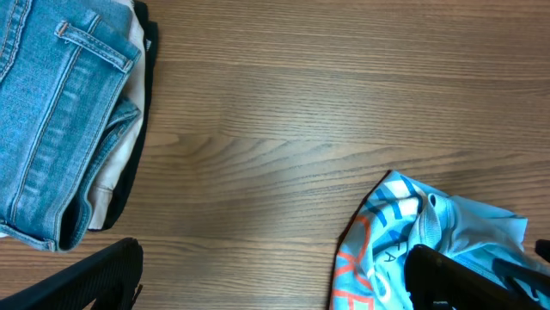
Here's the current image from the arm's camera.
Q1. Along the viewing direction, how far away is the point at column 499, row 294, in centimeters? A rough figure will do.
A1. Looks like 6cm.

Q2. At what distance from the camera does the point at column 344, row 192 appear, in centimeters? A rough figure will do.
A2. I'd say 35cm.

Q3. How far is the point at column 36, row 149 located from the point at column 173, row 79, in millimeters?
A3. ~166mm

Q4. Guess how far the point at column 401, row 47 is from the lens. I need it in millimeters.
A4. Close to 357mm.

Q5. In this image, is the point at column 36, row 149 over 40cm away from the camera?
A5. No

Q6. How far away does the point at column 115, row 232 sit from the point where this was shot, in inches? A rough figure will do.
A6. It's about 13in away.

